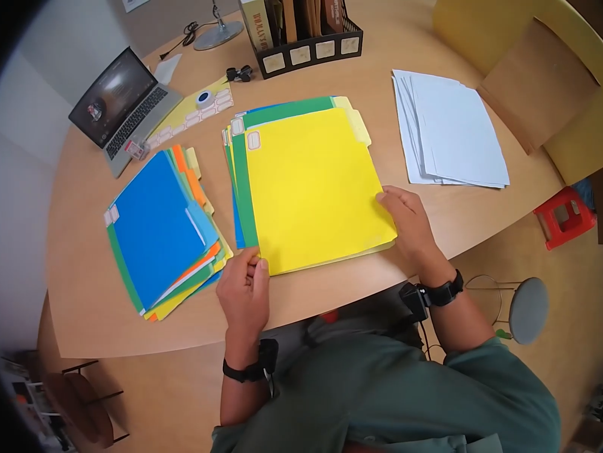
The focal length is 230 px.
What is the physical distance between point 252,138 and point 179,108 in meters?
0.303

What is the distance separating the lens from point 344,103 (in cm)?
44.7

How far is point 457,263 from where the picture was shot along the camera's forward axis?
102.6cm

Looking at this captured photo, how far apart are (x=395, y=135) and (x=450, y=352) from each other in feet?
1.426

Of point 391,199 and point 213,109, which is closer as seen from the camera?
point 391,199

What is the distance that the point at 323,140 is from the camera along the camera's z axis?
1.343ft

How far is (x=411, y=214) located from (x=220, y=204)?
1.109 ft

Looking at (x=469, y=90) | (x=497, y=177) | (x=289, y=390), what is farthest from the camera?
(x=469, y=90)

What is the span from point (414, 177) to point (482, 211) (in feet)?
0.565

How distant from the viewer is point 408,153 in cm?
40.8

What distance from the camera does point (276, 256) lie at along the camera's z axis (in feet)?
1.240

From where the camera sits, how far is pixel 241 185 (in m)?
0.423

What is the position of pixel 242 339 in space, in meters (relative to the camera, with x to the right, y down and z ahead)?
(-0.093, 0.171, 0.319)

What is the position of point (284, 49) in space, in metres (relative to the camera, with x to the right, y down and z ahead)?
(-0.051, -0.422, 0.434)

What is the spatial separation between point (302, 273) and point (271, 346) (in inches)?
5.92

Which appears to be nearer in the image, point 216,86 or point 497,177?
point 497,177

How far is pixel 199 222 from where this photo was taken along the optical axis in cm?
40.0

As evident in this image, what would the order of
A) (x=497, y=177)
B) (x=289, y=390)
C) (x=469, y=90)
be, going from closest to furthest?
(x=289, y=390) < (x=497, y=177) < (x=469, y=90)

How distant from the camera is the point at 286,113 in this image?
44.8 cm

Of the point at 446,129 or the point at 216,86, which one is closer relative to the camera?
the point at 446,129

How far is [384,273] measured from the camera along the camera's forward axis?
1.201 feet

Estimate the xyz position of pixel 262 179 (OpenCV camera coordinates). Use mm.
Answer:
(-72, -85, 415)

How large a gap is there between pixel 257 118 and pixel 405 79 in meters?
0.376
